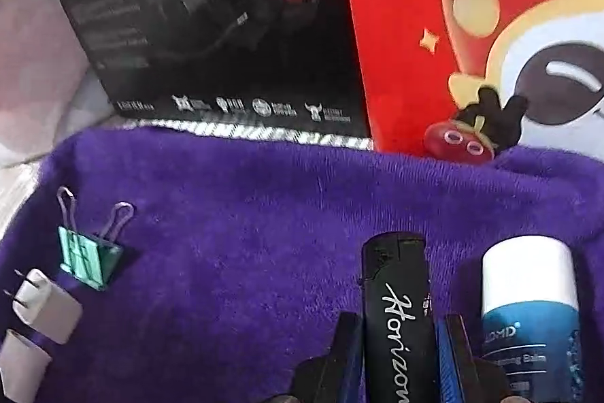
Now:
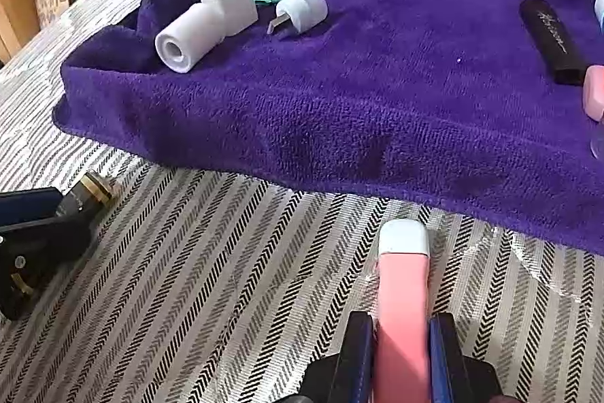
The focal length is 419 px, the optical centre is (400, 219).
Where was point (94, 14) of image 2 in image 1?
out of view
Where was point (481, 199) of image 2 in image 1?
out of view
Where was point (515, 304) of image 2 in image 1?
out of view
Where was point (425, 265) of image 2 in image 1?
out of view
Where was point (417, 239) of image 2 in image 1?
out of view
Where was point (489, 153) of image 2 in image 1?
out of view
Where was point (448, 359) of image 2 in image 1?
on the gripper
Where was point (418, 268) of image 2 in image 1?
out of view
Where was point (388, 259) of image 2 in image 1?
out of view
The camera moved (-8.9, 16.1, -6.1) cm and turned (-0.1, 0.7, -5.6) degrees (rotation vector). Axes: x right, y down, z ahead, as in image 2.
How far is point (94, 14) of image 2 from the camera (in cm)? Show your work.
Same point in image 1: out of view, so can't triangulate
Estimated depth ≈ 28.4 cm
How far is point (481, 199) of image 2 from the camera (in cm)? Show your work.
Same point in image 1: out of view, so can't triangulate
Estimated depth ≈ 14.0 cm
